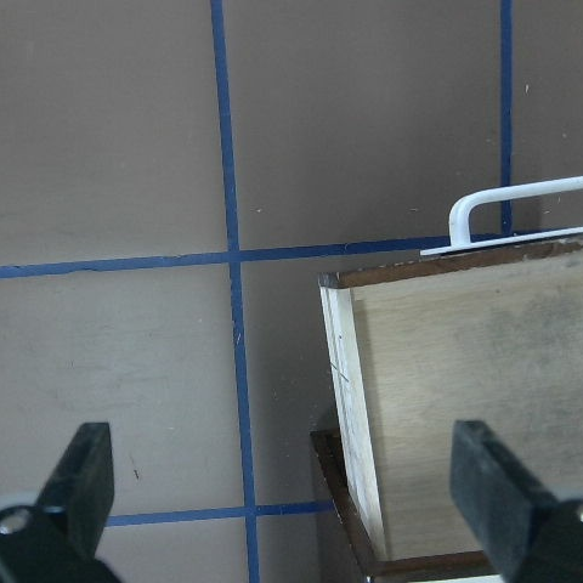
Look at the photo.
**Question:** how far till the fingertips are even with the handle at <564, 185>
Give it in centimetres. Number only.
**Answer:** 21.2

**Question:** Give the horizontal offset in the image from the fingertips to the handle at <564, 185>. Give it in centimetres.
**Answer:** right by 18.4

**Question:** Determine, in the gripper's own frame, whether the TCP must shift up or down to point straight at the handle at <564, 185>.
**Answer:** up

